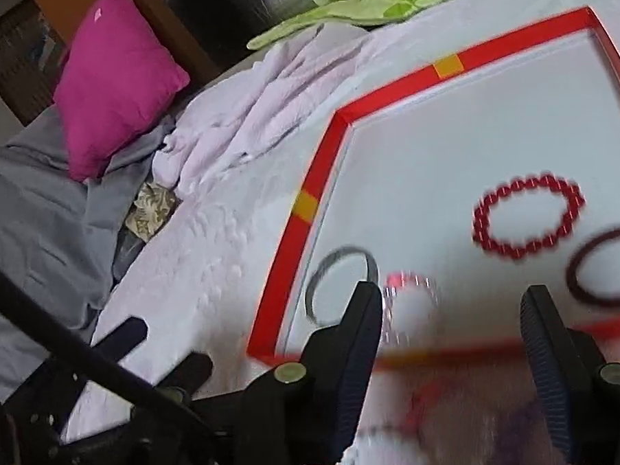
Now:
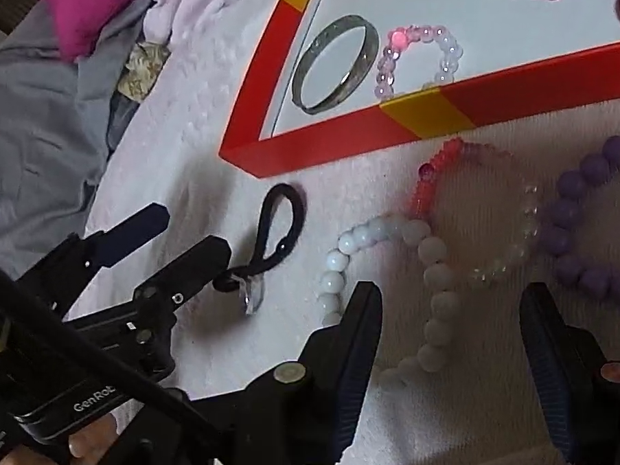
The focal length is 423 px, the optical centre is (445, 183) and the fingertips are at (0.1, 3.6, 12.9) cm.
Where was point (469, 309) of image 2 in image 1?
out of view
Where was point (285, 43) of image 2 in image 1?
[296, 255]
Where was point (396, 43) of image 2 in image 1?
[393, 284]
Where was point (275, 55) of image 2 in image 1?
[289, 268]
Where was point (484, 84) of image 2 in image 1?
[461, 353]
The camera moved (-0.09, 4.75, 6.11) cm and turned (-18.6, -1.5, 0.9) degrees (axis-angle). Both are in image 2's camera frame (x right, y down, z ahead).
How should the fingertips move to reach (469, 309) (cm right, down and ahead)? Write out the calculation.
Same point in image 1: out of view, so can't triangulate
Depth ≈ 13.4 cm
Right of the camera = (x − centre x) × depth ÷ focal length = (469 − 445) × 13.4 ÷ 423 = 0.8 cm
Down from the camera = (y − centre y) × depth ÷ focal length = (309 − 183) × 13.4 ÷ 423 = 4.0 cm
From the fingertips = (right, down, depth) − fingertips = (0.8, 4.0, 13.4) − (0.1, 3.6, 12.9) = (0.7, 0.4, 0.5) cm
Between the fingers? yes
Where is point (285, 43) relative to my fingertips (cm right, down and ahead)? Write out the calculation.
Same point in image 1: (296, 255)
Lens distortion: too large to triangulate
Depth ≈ 25.7 cm
Right of the camera ≈ -10.7 cm
Down from the camera ≈ -9.3 cm
From the fingertips = (right, down, depth) − fingertips = (-10.7, -9.3, 25.7) − (0.1, 3.6, 12.9) = (-10.8, -12.9, 12.8) cm
Between the fingers? no
